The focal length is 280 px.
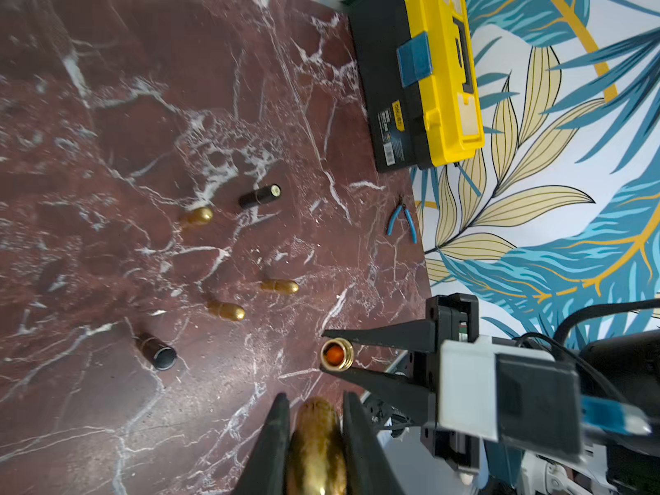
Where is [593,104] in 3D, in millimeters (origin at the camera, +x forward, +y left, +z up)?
(534, -482, 247)

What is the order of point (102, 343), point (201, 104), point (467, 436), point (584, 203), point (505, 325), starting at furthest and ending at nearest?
point (505, 325) > point (584, 203) > point (201, 104) > point (102, 343) > point (467, 436)

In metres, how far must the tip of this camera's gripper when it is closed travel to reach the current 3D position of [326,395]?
0.44

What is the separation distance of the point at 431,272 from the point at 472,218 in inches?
7.69

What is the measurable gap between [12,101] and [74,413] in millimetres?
278

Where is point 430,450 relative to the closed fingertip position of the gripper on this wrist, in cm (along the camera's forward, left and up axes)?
(10.2, -7.4, -8.2)

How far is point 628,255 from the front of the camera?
55.7 cm

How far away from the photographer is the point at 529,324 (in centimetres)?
70.6

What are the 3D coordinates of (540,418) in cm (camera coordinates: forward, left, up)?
(10.5, -7.6, -5.8)

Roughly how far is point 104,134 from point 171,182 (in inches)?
2.99

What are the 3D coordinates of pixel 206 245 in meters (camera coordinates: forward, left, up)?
(0.353, 0.162, 0.003)

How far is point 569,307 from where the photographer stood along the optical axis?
2.106 ft

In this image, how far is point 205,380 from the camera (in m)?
0.34

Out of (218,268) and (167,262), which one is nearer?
(167,262)

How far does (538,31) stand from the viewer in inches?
21.99

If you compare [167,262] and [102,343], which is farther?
[167,262]

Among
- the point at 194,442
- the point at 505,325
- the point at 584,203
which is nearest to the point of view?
the point at 194,442

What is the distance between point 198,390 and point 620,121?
0.80m

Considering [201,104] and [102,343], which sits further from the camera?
[201,104]

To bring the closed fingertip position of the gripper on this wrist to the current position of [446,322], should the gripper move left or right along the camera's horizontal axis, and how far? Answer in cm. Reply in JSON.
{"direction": "right", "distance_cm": 8.3}

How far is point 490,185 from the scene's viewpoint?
679 millimetres

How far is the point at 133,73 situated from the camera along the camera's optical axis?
0.995 feet

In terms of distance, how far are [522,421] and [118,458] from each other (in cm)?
36.8

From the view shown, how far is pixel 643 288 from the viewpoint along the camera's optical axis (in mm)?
556

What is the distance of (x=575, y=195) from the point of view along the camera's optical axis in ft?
1.92

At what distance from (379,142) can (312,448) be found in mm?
611

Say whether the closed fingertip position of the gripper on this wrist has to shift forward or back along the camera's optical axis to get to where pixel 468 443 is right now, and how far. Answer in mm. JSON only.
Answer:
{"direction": "forward", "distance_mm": 79}
